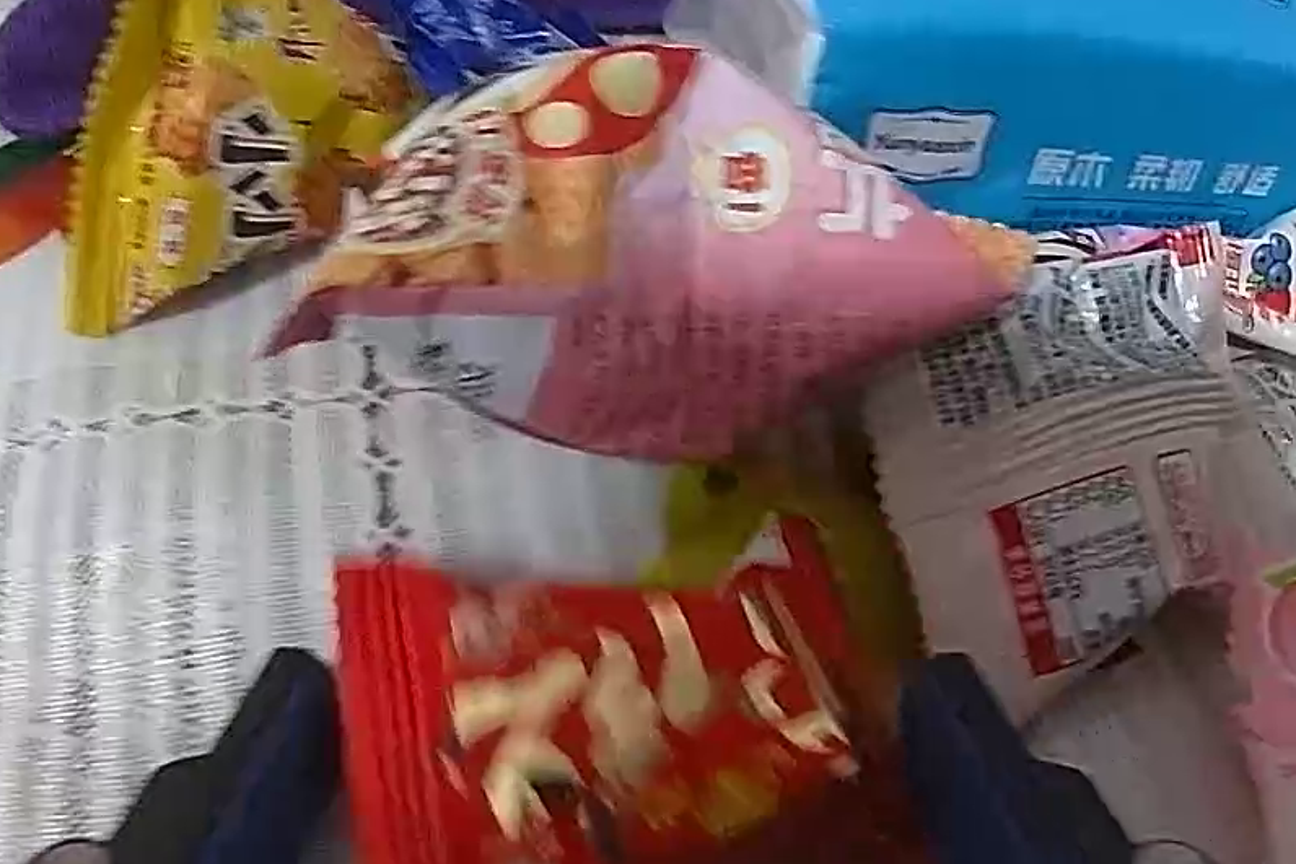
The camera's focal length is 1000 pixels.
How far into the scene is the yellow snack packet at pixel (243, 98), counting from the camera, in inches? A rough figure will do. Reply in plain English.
Roughly 6 inches from the viewpoint.
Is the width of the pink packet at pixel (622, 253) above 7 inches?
no
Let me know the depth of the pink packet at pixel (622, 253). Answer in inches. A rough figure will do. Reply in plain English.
5 inches.
